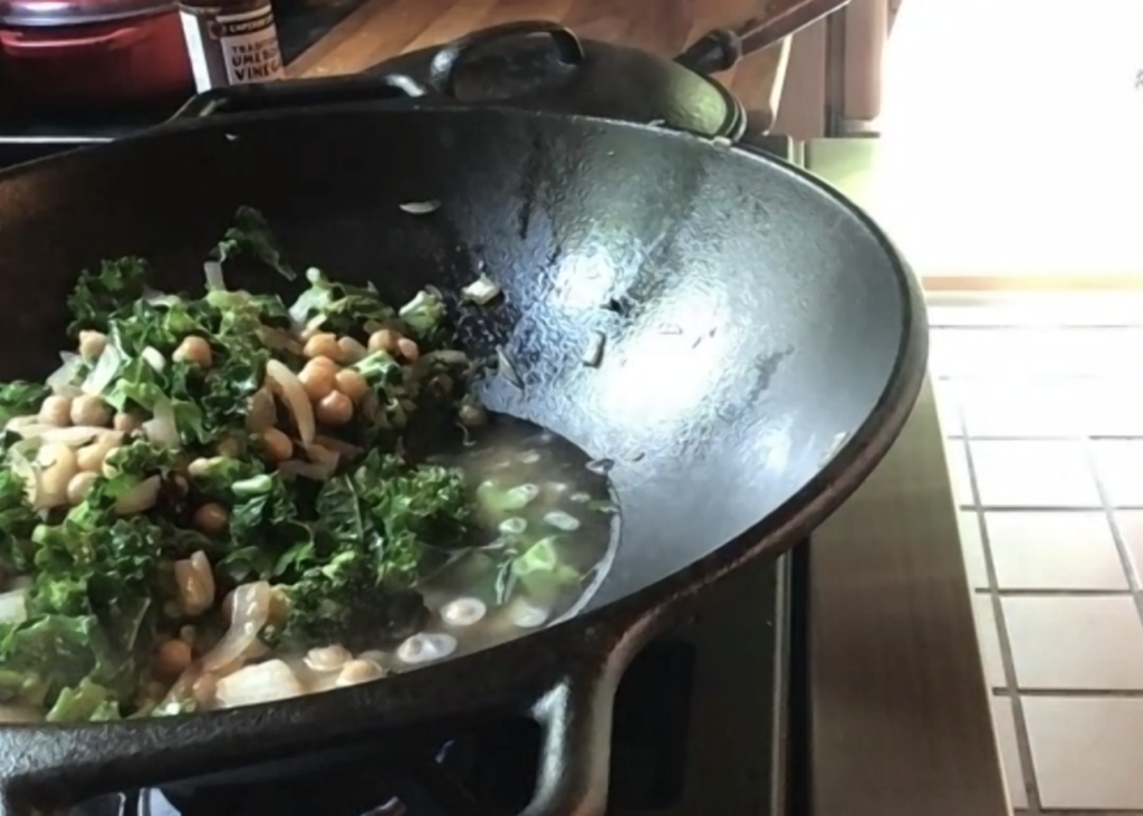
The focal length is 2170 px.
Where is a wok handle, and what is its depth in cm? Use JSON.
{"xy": [301, 94], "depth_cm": 103.8}
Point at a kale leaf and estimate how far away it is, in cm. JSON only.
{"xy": [106, 293], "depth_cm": 99.5}
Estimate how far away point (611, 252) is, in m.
1.00
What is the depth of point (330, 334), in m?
1.00
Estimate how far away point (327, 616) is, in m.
0.84
